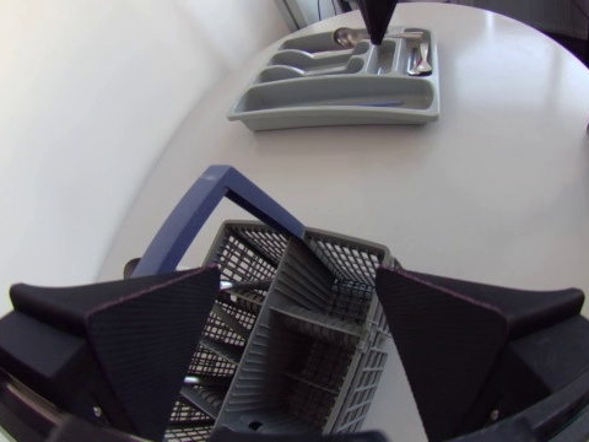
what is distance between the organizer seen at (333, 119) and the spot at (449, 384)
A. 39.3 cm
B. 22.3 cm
A
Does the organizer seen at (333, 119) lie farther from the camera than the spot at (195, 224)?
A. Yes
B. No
A
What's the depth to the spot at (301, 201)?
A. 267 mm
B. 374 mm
B
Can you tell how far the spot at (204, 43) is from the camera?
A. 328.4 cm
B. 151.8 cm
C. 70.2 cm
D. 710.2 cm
C
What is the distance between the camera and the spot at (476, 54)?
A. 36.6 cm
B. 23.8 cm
A
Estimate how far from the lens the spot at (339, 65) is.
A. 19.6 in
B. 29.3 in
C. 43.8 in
A
